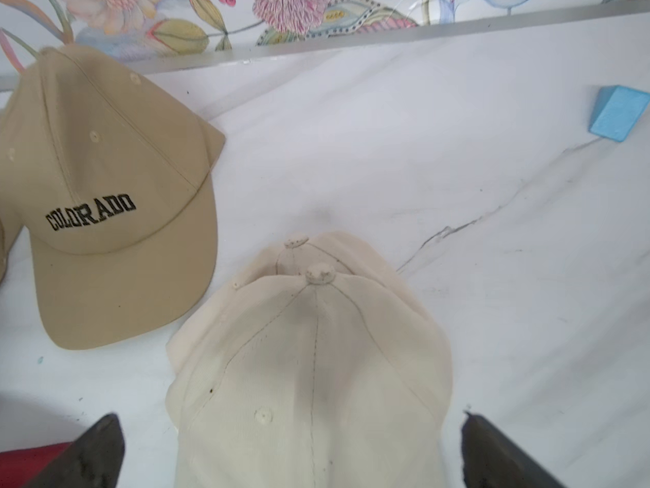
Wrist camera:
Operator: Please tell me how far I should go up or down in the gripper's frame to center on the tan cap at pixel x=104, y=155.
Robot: 2.3 cm up
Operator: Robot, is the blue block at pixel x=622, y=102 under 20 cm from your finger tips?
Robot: No
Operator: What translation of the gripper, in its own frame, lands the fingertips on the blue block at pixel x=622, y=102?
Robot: 29.0 cm right, 5.4 cm up and 26.2 cm forward
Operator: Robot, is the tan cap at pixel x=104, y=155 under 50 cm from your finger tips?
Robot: Yes
